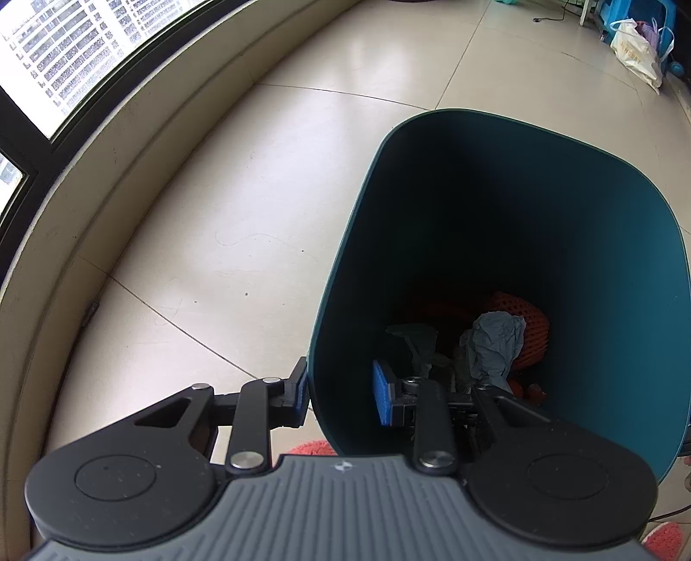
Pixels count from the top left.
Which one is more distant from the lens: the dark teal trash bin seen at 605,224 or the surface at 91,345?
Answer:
Between the dark teal trash bin seen at 605,224 and the surface at 91,345, the one lying at greater depth is the surface at 91,345.
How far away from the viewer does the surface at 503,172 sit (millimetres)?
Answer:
From the viewpoint of this photo, the surface at 503,172 is 198 millimetres away.
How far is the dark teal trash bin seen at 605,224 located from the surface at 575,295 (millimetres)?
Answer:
The segment joining the dark teal trash bin seen at 605,224 and the surface at 575,295 has a length of 92 millimetres.
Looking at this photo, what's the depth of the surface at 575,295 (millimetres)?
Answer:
Relative to the camera, the surface at 575,295 sits at a depth of 252 millimetres.
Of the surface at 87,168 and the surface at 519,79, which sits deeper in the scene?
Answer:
From the camera's viewpoint, the farther of the surface at 87,168 and the surface at 519,79 is the surface at 519,79.
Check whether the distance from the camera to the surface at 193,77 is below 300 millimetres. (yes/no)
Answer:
no
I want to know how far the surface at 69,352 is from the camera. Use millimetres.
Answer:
Measured from the camera, the surface at 69,352 is 501 millimetres away.
